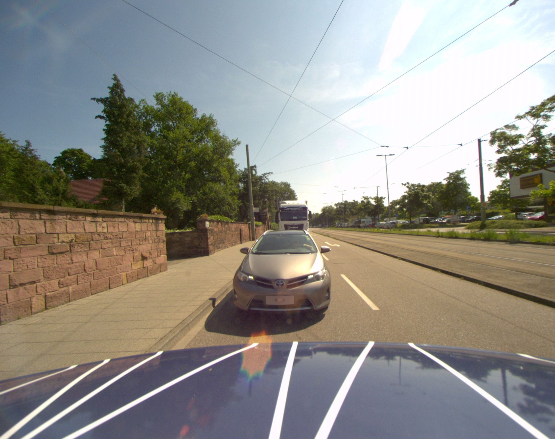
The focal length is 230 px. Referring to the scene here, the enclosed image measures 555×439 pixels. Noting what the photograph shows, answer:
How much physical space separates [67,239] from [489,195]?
7007 cm

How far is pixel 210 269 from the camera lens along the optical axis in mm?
9294

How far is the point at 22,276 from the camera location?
13.8 feet

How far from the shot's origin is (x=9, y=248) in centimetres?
406

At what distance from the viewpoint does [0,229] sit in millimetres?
3994

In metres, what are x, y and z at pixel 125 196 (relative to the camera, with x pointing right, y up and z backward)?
(-9.19, 1.34, -14.67)

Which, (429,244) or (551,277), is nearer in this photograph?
(551,277)

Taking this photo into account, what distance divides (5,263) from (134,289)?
270cm

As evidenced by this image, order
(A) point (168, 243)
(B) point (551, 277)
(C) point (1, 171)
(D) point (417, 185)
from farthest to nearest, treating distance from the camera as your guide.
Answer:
(D) point (417, 185) > (C) point (1, 171) > (A) point (168, 243) > (B) point (551, 277)

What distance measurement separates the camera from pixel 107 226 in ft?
19.8

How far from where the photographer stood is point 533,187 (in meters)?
24.5

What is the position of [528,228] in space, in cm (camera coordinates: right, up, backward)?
(2340, -82, -1901)

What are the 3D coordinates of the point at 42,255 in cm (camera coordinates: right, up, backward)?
(-430, -69, -451)

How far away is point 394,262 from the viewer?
30.2 ft

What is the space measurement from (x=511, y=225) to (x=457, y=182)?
20.6 metres

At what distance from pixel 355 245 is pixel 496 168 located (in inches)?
652

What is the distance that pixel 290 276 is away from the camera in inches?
143

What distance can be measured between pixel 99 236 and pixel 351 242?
56.1ft

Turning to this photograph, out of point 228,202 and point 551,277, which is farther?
point 228,202

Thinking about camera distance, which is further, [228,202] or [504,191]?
[504,191]

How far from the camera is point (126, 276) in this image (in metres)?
6.47

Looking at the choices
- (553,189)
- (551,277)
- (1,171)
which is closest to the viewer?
(551,277)

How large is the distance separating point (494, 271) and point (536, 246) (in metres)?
6.32
